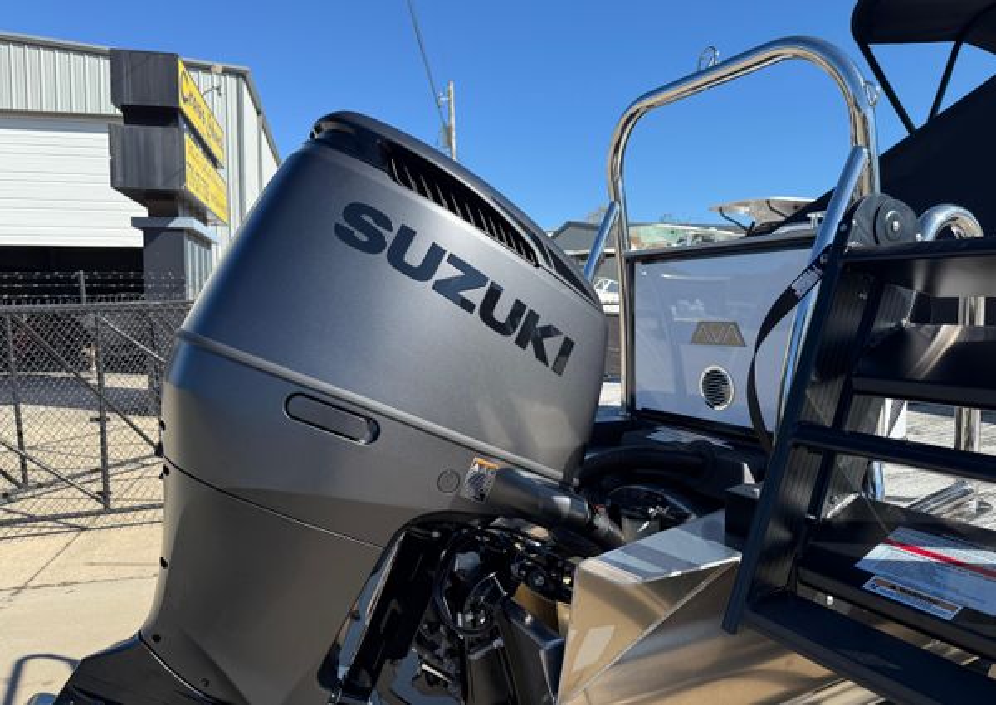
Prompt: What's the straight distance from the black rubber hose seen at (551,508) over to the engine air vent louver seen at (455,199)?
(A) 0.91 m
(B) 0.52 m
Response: B

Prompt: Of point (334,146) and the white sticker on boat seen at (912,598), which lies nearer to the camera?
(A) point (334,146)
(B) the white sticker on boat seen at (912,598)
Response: B

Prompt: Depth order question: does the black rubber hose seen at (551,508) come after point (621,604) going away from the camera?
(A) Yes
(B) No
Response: A

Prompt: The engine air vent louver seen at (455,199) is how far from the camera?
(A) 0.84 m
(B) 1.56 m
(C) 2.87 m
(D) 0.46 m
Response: B

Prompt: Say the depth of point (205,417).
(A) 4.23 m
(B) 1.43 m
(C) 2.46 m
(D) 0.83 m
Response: B

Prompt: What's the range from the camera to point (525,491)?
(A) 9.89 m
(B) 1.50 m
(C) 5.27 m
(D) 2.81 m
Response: B

